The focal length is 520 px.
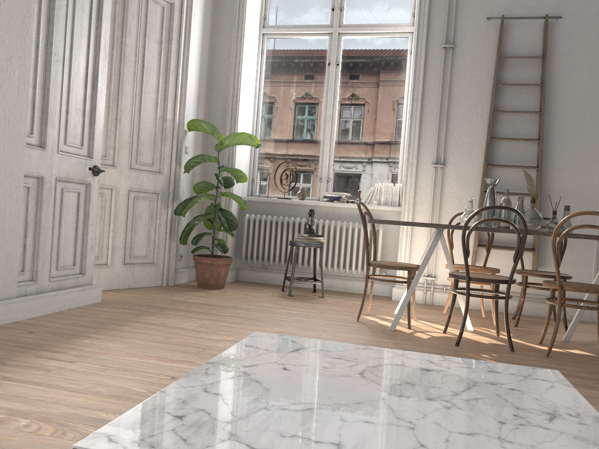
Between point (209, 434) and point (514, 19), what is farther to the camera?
point (514, 19)

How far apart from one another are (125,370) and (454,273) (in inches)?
89.7

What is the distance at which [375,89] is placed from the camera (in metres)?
5.72

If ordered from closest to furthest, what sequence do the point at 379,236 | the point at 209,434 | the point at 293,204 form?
the point at 209,434 → the point at 379,236 → the point at 293,204

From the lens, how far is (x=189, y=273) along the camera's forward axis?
5.45m

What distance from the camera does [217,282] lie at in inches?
197

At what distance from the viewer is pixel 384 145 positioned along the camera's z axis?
570cm

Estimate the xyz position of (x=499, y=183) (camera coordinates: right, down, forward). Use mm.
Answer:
(1904, -436, 4944)

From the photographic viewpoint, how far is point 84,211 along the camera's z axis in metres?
3.78

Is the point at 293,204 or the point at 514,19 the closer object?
the point at 514,19

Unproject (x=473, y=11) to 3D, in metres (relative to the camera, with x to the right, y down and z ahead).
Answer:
(1.68, -2.10, 4.99)

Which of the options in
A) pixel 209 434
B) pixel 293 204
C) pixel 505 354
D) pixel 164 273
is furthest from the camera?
pixel 293 204

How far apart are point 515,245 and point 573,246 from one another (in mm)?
501

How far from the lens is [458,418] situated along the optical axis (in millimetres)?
973

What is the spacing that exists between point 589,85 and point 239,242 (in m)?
3.81

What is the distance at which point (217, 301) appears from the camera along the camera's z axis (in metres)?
4.36

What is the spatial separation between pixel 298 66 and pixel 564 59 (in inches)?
107

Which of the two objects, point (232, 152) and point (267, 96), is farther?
point (267, 96)

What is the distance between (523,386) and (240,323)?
2543 millimetres

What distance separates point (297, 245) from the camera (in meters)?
4.99

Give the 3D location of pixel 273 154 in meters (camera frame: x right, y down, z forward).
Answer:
(-0.30, -0.86, 5.99)

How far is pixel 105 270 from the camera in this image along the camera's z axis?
4.47m

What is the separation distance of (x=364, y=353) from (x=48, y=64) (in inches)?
116
